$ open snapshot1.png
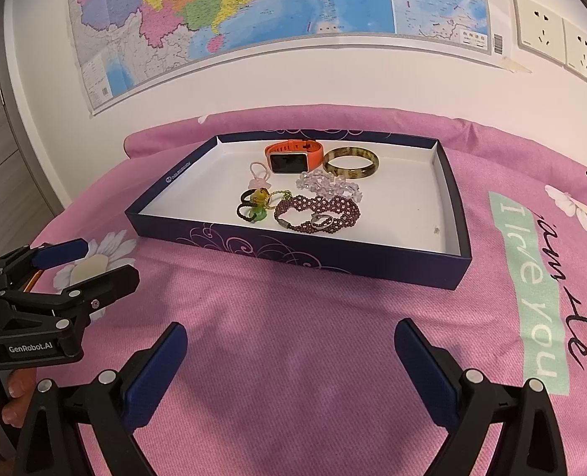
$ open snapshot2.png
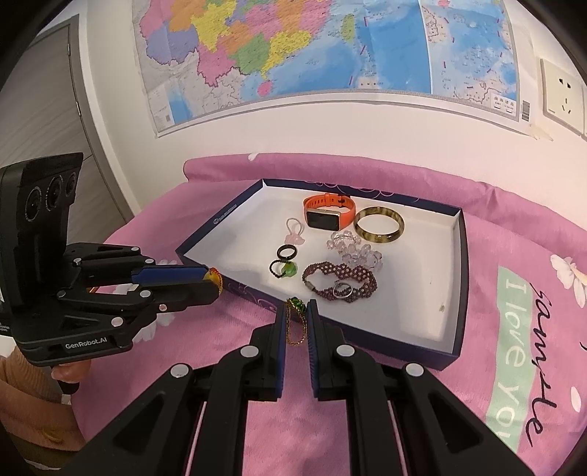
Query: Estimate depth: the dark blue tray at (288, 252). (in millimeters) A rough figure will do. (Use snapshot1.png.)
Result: Roughly 171mm.
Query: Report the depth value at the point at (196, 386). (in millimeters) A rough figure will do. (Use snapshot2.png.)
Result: Close to 64mm.
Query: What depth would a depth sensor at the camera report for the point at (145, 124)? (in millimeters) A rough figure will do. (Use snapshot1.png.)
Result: About 488mm.
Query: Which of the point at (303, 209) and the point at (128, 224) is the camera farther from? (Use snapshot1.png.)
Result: That's the point at (128, 224).
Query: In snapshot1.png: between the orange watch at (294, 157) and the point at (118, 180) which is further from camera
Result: the point at (118, 180)
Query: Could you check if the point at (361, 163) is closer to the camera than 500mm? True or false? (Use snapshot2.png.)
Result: true
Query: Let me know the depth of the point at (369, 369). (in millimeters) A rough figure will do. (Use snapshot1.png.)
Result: About 117mm from the camera.
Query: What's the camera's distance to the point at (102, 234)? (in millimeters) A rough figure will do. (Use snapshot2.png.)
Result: Approximately 1026mm.
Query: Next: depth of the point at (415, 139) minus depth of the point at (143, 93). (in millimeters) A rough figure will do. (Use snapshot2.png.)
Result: Just about -216mm.
